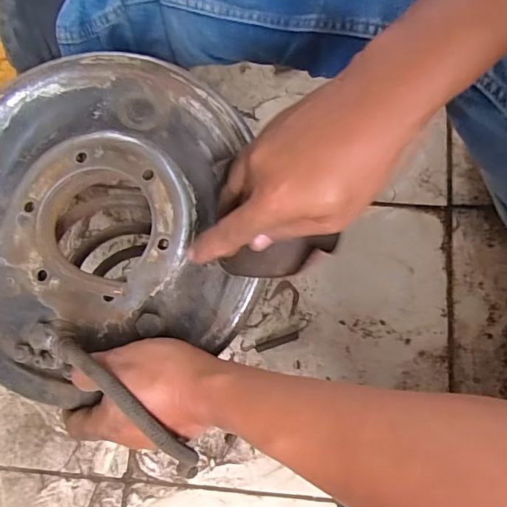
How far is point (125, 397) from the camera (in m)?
0.298
